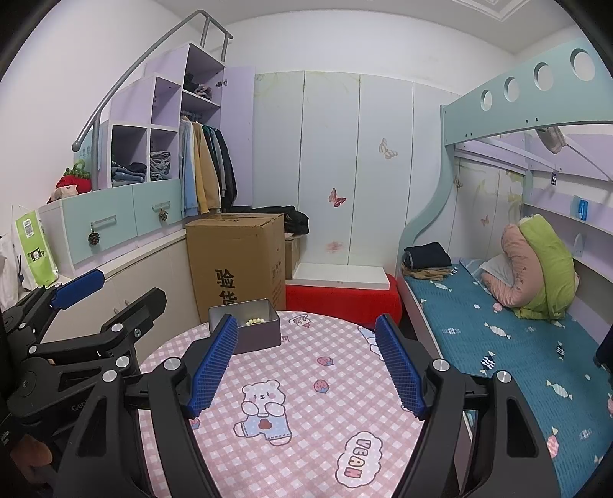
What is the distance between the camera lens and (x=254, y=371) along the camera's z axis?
1.323 feet

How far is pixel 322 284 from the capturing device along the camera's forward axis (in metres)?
1.521

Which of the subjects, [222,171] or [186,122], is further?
[222,171]

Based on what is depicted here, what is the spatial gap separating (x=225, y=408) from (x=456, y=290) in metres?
1.423

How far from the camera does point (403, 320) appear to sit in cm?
161.1

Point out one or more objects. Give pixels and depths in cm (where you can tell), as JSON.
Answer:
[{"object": "tin", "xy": [253, 326], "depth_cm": 43.7}, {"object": "table", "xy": [307, 383], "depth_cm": 37.9}, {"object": "blue sheet", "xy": [510, 345]}]

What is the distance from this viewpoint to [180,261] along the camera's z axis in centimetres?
107.9

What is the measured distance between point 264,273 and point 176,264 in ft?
1.481

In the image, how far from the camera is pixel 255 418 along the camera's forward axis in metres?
0.301

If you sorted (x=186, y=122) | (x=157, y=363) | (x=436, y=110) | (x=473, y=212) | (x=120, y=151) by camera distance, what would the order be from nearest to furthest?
(x=157, y=363) < (x=120, y=151) < (x=186, y=122) < (x=436, y=110) < (x=473, y=212)

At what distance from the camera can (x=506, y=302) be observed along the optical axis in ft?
3.320

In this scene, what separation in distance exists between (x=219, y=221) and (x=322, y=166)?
2.751 ft

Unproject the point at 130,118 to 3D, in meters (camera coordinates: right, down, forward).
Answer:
(-0.861, -0.671, 0.751)

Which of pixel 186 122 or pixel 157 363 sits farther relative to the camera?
pixel 186 122

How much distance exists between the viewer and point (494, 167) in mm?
1339

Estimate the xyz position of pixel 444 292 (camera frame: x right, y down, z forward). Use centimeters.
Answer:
(83.0, 21.5, 126.3)

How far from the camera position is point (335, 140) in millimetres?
1502

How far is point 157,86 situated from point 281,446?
154.0cm
